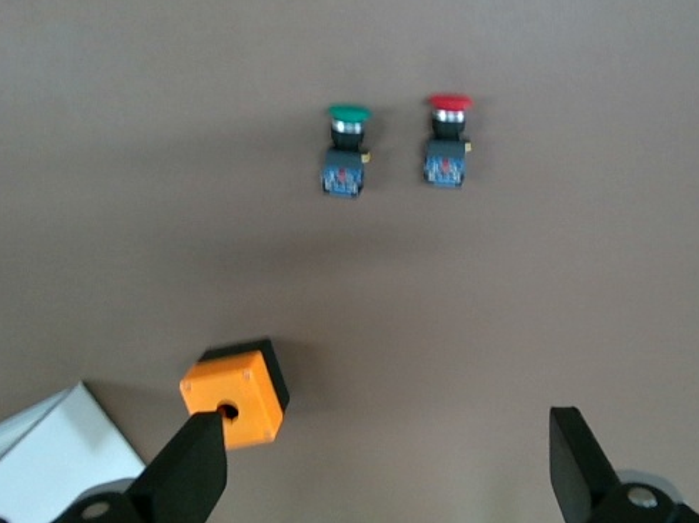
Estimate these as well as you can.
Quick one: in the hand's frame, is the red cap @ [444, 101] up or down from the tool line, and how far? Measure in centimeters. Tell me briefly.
Shift 12.2 centimeters up.
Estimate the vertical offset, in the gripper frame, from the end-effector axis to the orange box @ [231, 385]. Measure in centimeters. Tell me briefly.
It's 13.6 centimeters down.
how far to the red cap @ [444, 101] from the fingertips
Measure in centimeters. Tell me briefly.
About 35.4 centimeters straight-line.
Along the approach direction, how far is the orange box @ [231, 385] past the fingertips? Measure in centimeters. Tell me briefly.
Still 33.5 centimeters.
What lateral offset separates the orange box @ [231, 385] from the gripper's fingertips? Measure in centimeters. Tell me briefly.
I'd say 16.5 centimeters to the left.
